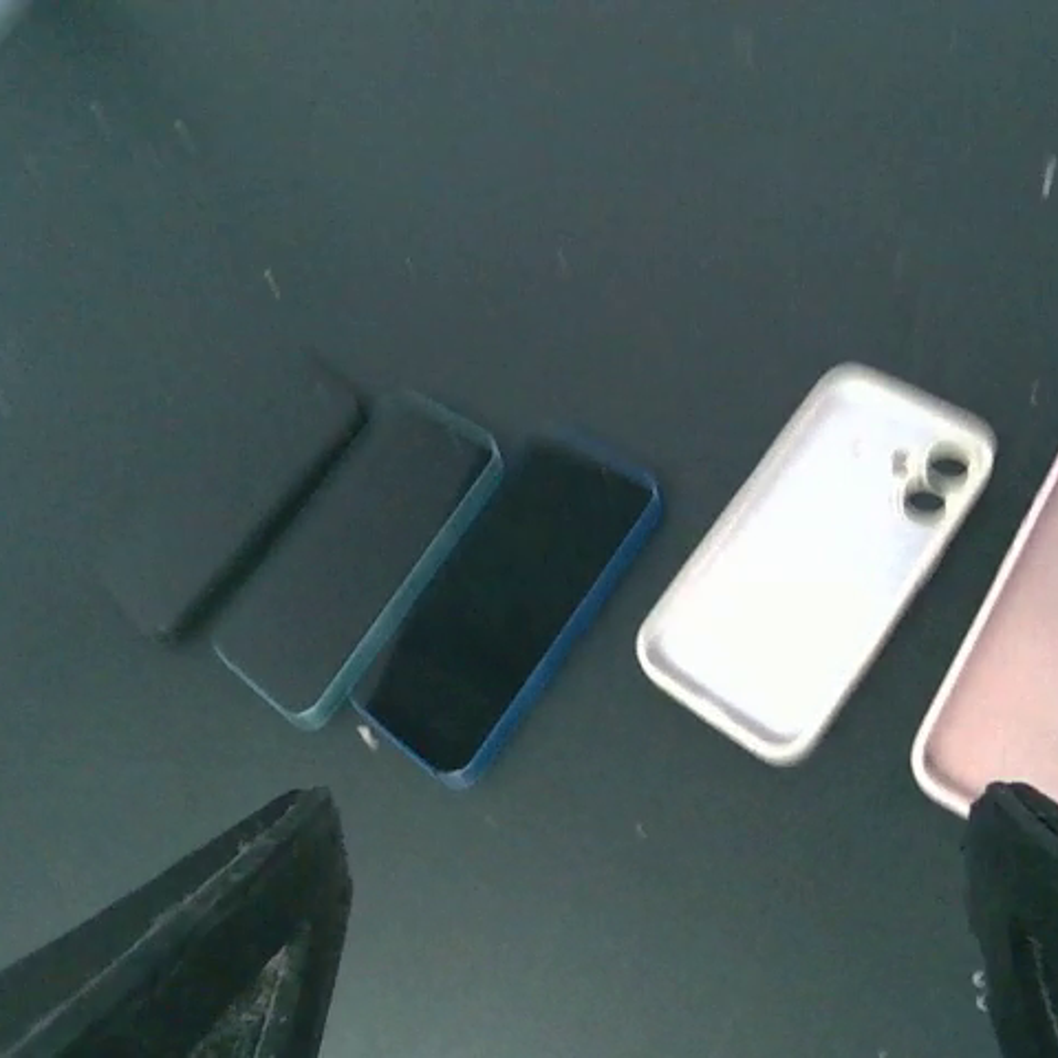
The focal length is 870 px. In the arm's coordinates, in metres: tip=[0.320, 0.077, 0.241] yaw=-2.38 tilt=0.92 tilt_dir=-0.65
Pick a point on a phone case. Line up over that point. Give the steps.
Phone case: at (770, 622)
Where the gripper would land: (787, 912)
Offset right in the image ≈ 0.001 m
Offset up in the image ≈ 0.103 m
Image right, in the arm's axes = (cos(yaw), sin(yaw)) = (cos(-2.38), sin(-2.38)) = (-0.724, -0.690)
Image up, in the arm's axes = (-sin(yaw), cos(yaw)) = (0.690, -0.724)
Move = offset right × image right + offset up × image up = 0.001 × (-0.724, -0.690) + 0.103 × (0.690, -0.724) = (0.070, -0.075) m
Target = tip + move = (0.320, 0.077) + (0.070, -0.075) = (0.390, 0.002) m
Length of the move = √(0.070² + (-0.075)²) = 0.103 m
Lined up before moving (within 0.02 m)? 0.103 ≥ 0.02, so no
